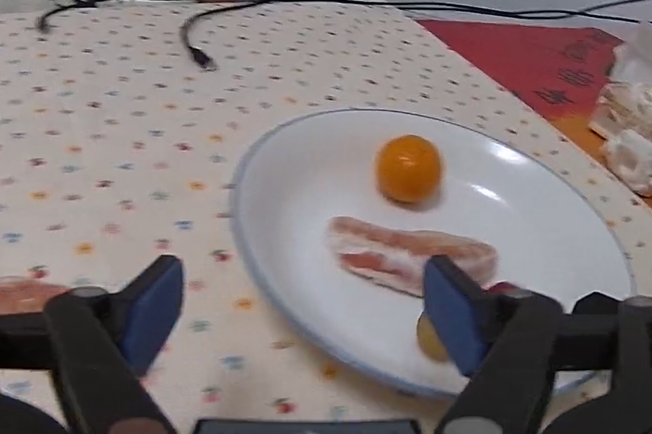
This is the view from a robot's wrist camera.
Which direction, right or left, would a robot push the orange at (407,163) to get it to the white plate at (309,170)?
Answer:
left
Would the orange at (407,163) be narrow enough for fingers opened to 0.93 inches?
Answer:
No.
